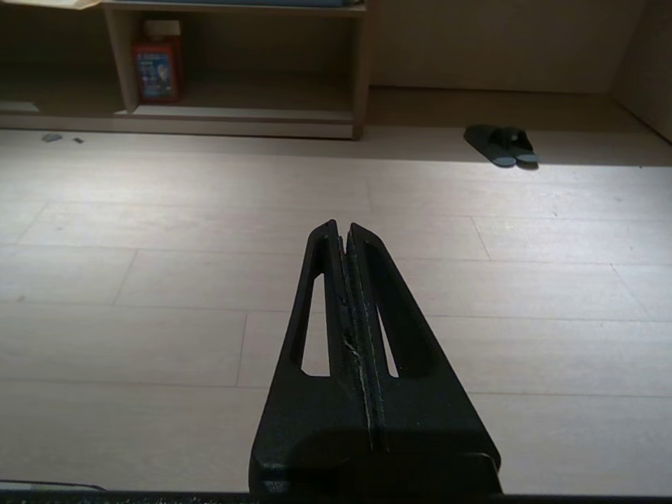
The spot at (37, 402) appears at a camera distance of 0.77m.
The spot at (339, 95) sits 1.74m from the camera.
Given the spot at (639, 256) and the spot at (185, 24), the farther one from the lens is the spot at (185, 24).
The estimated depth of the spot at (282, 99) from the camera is 1.69m.
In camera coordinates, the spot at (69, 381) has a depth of 0.81m.
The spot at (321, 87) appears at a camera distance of 1.79m.
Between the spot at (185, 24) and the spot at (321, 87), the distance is 0.62m.
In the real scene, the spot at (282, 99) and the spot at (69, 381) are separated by 1.24m, point to point.
